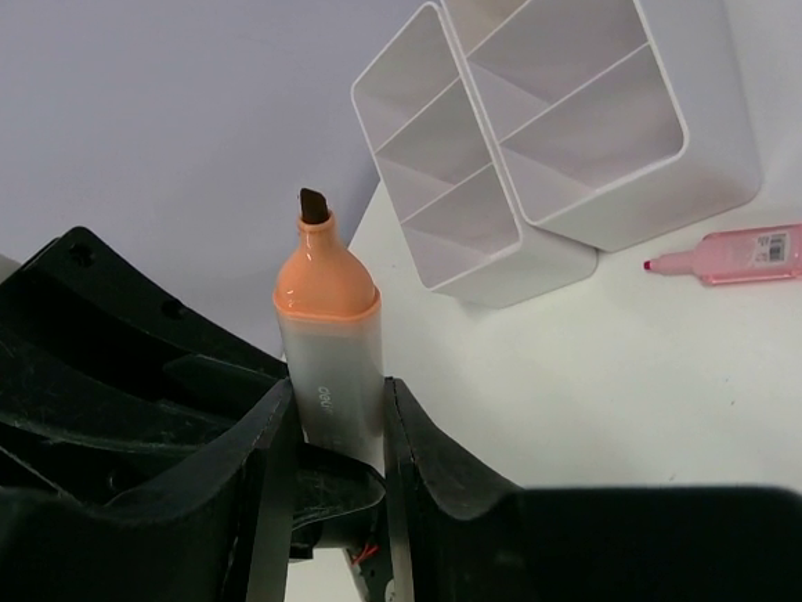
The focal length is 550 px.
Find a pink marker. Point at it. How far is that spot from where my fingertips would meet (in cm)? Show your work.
Where the fingertips would meet: pixel (343, 390), depth ≈ 14.9 cm
Pink marker: pixel (757, 253), depth ≈ 25.5 cm
Forward = object depth - fingertip depth = 25.5 - 14.9 = 10.6 cm
Right of the fingertips ≈ 19.1 cm
Down from the fingertips ≈ -5.0 cm
Total distance = sqrt(forward^2 + right^2 + down^2) = sqrt(10.6^2 + 19.1^2 + (-5.0)^2) = 22.4 cm
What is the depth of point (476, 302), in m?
0.399
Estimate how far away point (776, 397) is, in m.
0.249
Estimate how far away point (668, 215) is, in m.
0.288
